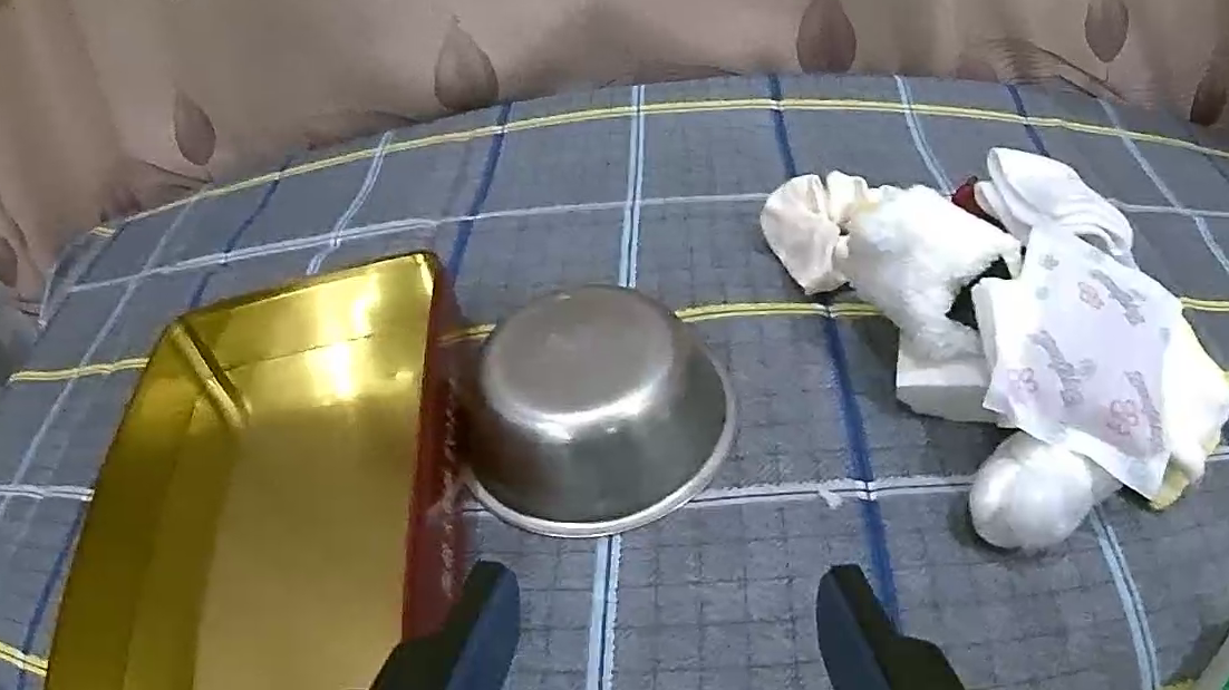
### would the upside-down steel bowl be more than 0.2 m across
Reply YES or NO.
NO

### Distance between the upside-down steel bowl near (600, 420) and the open gold tin near (254, 504) please
Measure in meters.
Roughly 0.181 m

